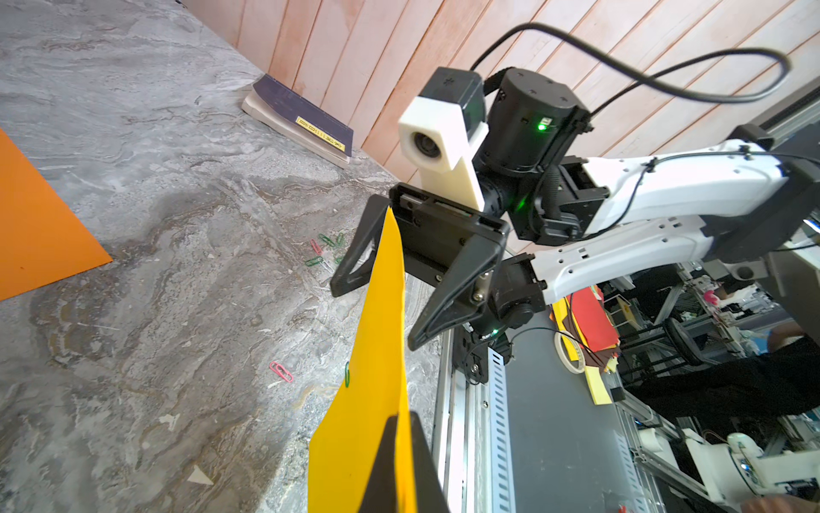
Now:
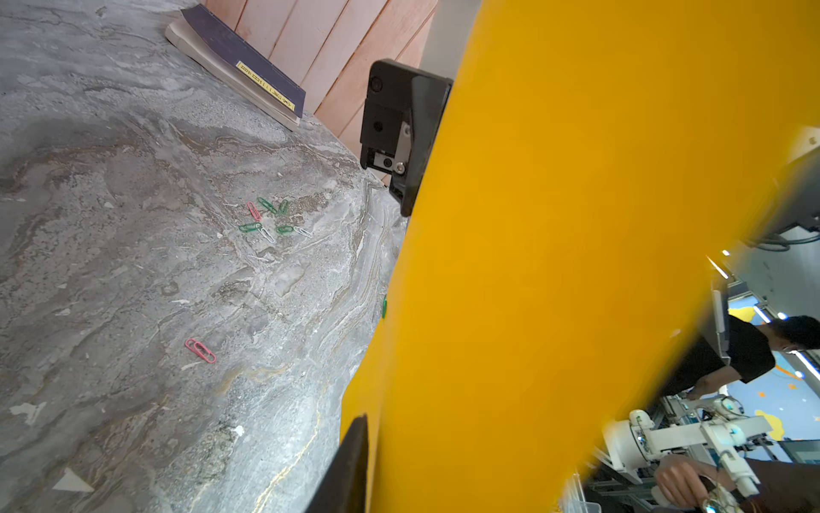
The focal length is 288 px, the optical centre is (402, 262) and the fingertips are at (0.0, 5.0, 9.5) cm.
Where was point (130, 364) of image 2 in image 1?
[232, 384]
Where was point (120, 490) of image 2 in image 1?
[230, 485]
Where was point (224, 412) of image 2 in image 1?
[301, 424]
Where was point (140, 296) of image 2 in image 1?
[236, 328]
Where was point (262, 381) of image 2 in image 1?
[330, 397]
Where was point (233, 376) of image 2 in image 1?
[307, 393]
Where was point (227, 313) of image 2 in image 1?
[299, 338]
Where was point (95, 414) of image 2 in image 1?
[210, 423]
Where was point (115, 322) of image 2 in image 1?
[220, 350]
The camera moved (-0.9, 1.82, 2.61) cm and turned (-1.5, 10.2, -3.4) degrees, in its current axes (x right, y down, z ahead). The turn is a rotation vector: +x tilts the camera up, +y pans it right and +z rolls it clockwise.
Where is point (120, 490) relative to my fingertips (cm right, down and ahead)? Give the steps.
Same point in image 1: (230, 485)
Lens distortion: small, but non-square pixels can throw off triangulation
Estimated depth ≈ 18.3 cm
Right of the camera ≈ -18.0 cm
Down from the camera ≈ 13.7 cm
Offset = (right, down, depth) - fingertips = (-18.0, 13.7, 18.3) - (0.0, 5.0, 9.5) = (-18.0, 8.7, 8.8) cm
Is that point where the fingertips would close? no
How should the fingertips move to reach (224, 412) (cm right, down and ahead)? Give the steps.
Same point in image 1: (301, 424)
Lens distortion: small
Without the rotation = (301, 424) rotated by (1.5, -10.2, 3.4) degrees = (231, 419)
Parallax in x = 231 - 224 = 7 px, too small to triangulate
Estimated depth ≈ 24.0 cm
Right of the camera ≈ -14.9 cm
Down from the camera ≈ 11.7 cm
Offset = (right, down, depth) - fingertips = (-14.9, 11.7, 24.0) - (0.0, 5.0, 9.5) = (-14.9, 6.7, 14.5) cm
Is that point where the fingertips would close? no
